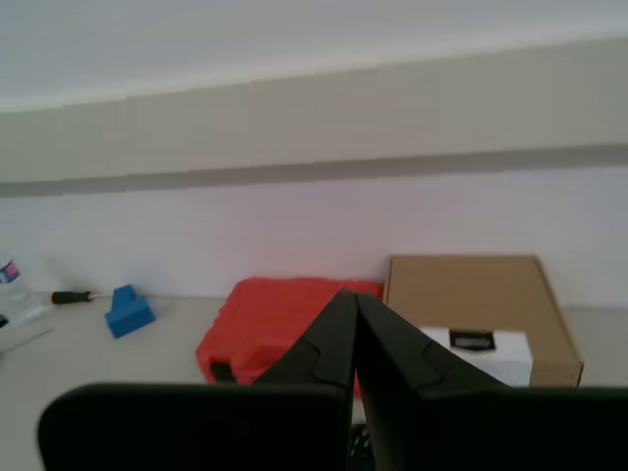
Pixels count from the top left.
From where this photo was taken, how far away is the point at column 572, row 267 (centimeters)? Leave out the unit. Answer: 57.0
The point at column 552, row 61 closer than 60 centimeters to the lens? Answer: Yes
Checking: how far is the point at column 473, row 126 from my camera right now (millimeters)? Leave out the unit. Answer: 437
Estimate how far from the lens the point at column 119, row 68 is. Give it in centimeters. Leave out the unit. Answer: 53.5
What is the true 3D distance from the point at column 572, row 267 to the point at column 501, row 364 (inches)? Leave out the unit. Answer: 9.3
